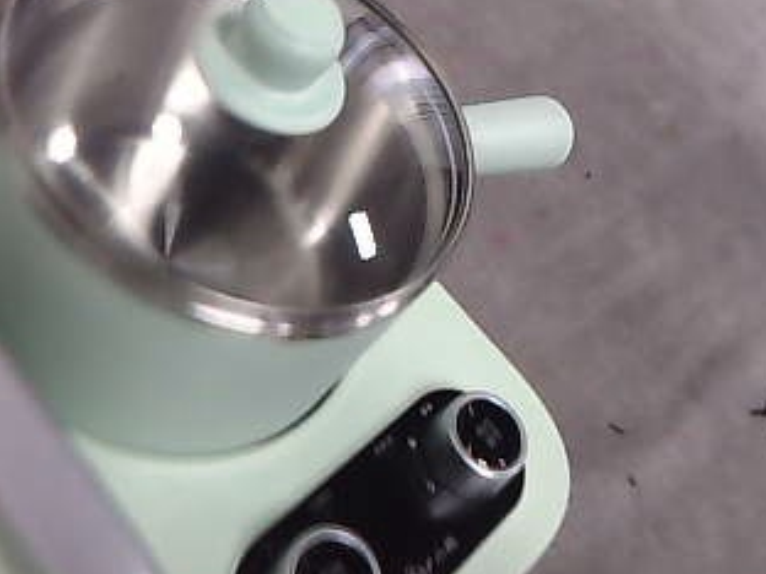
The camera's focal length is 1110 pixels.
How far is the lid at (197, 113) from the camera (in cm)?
34.1
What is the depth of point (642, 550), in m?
0.486
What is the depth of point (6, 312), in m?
0.340
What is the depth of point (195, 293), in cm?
29.9
